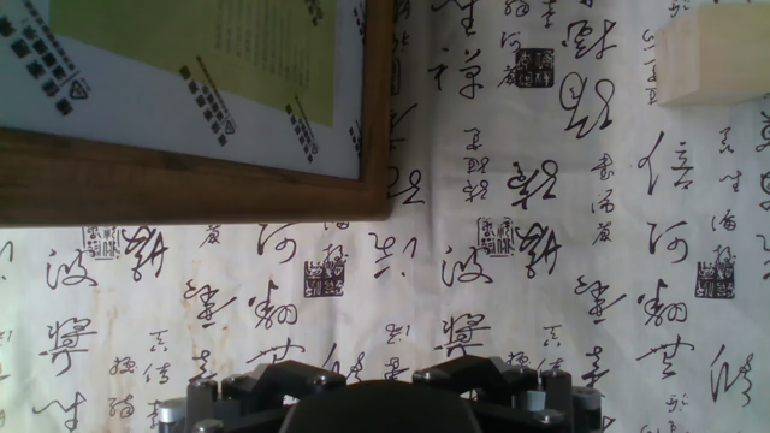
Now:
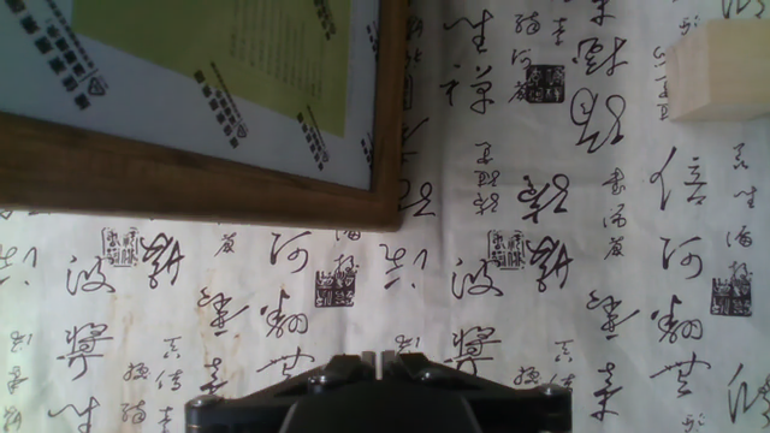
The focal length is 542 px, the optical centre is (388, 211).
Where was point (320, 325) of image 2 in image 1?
[310, 315]
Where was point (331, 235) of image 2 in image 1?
[319, 224]
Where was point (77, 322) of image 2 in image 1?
[59, 317]
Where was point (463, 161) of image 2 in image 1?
[452, 147]
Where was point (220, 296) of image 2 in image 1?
[207, 288]
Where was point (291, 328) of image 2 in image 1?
[281, 319]
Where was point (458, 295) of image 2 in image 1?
[448, 282]
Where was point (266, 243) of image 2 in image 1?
[253, 233]
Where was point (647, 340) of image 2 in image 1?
[634, 324]
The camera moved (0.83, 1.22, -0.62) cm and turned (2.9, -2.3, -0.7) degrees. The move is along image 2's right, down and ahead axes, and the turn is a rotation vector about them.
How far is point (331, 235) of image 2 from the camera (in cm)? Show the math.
Same point in image 1: (319, 224)
Lens distortion: small
With the camera's turn undone = (319, 224) rotated by (-2.9, 2.3, 0.7) degrees = (341, 251)
Disparity in y = 251 - 235 = 16 px
Pixels from centre = 251 - 211 = 40 px
Depth = (focal length · move down - pixels from centre · move ahead) / disparity = (542 · 1.22 - 40 · (-0.62)) / 16 = (661.24 - (-24.8)) / 16 = 686.04 / 16 = 42.9 cm
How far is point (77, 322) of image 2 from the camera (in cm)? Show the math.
Same point in image 1: (59, 317)
Lens distortion: small
With the camera's turn undone = (59, 317) rotated by (-2.9, 2.3, 0.7) degrees = (83, 339)
Disparity in y = 339 - 322 = 17 px
Pixels from centre = 339 - 211 = 128 px
Depth = (focal length · move down - pixels from centre · move ahead) / disparity = (542 · 1.22 - 128 · (-0.62)) / 17 = (661.24 - (-79.36)) / 17 = 740.6 / 17 = 43.6 cm
